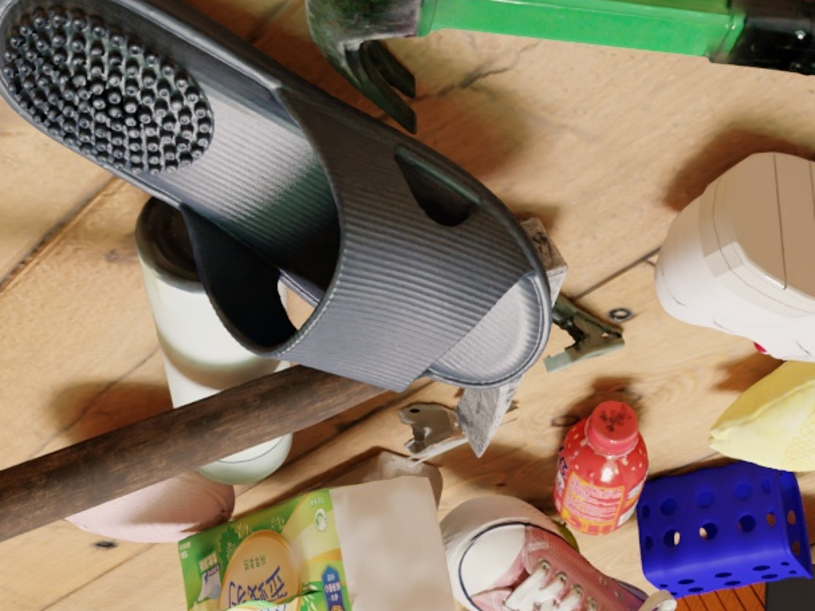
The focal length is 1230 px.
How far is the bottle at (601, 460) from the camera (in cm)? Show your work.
Edges: (615, 400), (592, 536)
Real size parallel to the image plane ≈ 9.4 cm
Size in the image = sqrt((615 - 592)^2 + (536 - 400)^2) = 138 px
Depth = focal length * real size / size in the image = 1230 * 9.4 / 138 = 83.8 cm
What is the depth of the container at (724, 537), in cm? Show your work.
Edges: (639, 539), (805, 515)
Real size parallel to the image plane ≈ 12.8 cm
Size in the image = sqrt((805 - 639)^2 + (539 - 515)^2) = 168 px
Depth = focal length * real size / size in the image = 1230 * 12.8 / 168 = 93.7 cm
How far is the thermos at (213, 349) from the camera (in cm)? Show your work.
Edges: (165, 202), (230, 485)
Real size parallel to the image plane ≈ 15.3 cm
Size in the image = sqrt((230 - 165)^2 + (485 - 202)^2) = 290 px
Depth = focal length * real size / size in the image = 1230 * 15.3 / 290 = 64.9 cm
